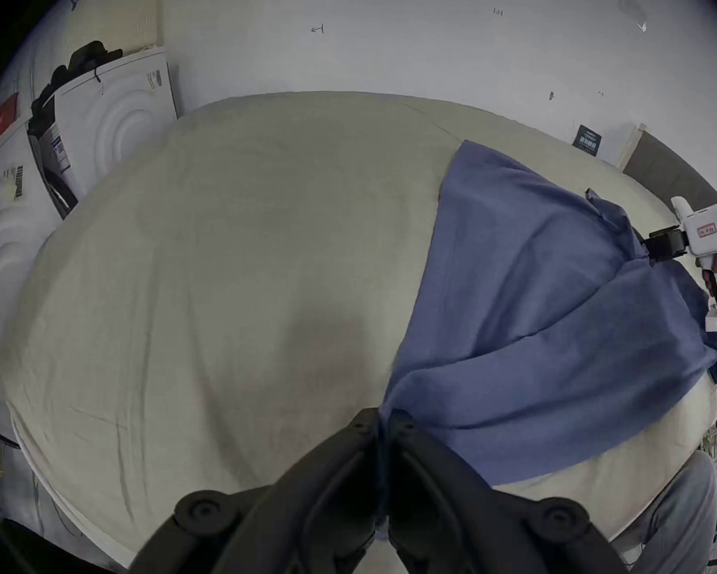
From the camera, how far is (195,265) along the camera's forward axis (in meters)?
0.17

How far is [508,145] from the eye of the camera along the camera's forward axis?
41.8 centimetres

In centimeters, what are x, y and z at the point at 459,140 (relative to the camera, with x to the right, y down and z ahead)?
(17.1, -26.7, 37.7)

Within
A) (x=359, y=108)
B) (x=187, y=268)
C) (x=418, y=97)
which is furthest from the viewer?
(x=418, y=97)

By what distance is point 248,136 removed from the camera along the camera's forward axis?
362mm

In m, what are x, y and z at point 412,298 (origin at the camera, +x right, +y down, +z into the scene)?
(0.035, 0.007, 0.159)

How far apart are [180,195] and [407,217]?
266 millimetres

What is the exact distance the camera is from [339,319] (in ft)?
0.48

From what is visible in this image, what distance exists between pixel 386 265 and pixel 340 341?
0.215 ft

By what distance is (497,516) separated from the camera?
3.7 cm

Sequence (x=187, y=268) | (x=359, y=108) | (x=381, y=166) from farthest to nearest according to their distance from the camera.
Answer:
(x=359, y=108)
(x=381, y=166)
(x=187, y=268)

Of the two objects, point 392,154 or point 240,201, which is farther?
point 392,154

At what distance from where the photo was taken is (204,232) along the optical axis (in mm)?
197

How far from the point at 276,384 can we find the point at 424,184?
0.24 m

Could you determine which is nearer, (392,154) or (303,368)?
(303,368)

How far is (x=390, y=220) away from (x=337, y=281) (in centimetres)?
7.9

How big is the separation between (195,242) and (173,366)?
11.3 centimetres

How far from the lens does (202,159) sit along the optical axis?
1.022ft

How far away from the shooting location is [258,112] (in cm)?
49.9

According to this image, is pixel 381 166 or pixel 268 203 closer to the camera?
pixel 268 203

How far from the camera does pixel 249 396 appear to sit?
4.61 inches

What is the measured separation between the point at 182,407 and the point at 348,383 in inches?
3.89

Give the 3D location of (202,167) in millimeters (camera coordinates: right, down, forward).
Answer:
(-223, -171, 291)
